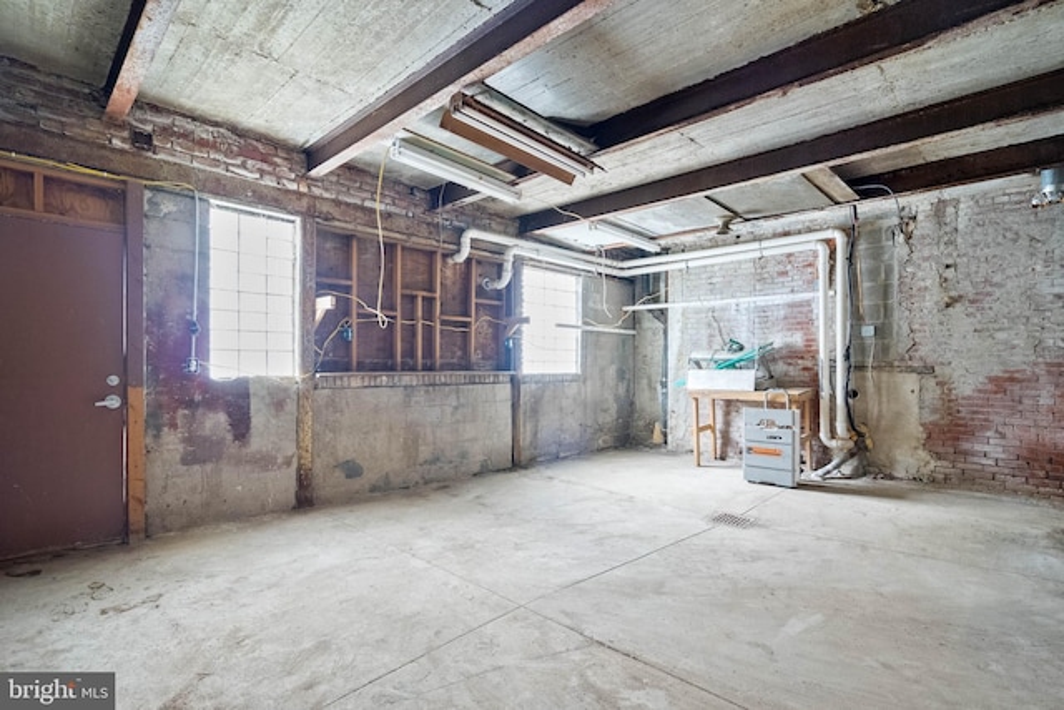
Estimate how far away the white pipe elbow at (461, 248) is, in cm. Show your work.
Endpoints: (471, 228), (454, 263)
Physical span ≈ 42.1 cm
Span in pixels = √((471 − 454)² + (263 − 228)²) = 39 px
Focal length ≈ 510 px
Distance = focal length × physical span / span in pixels = 510 × 42.1 / 39 = 550.5 cm
